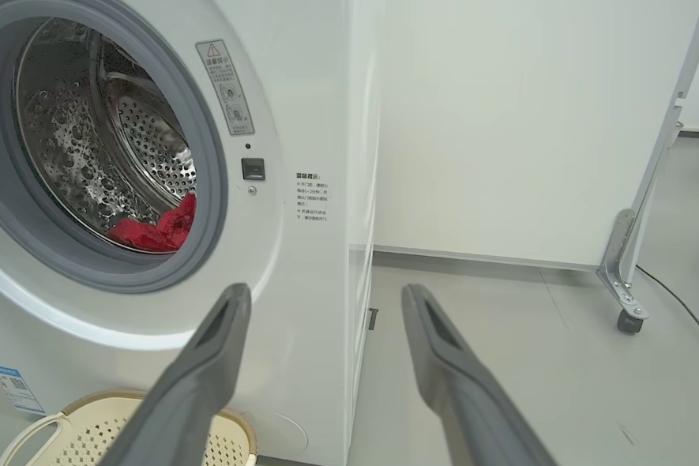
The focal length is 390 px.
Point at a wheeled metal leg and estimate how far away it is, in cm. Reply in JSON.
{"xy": [632, 318], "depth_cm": 82.7}
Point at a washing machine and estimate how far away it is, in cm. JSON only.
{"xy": [140, 107], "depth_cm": 73.5}
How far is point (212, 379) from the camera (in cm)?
8.4
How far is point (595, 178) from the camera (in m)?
0.85
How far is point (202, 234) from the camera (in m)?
0.41
